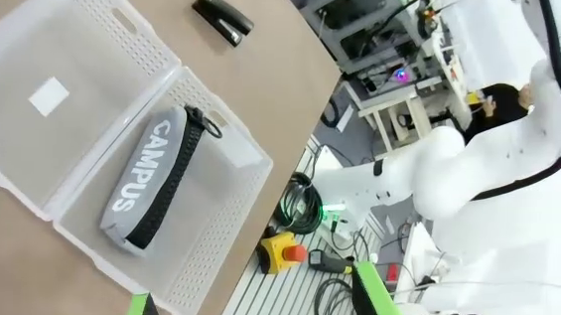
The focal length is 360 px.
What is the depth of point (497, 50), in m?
1.684
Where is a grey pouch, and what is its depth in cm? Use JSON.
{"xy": [142, 197], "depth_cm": 42.6}
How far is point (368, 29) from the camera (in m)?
2.359
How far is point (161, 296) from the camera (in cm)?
48.5
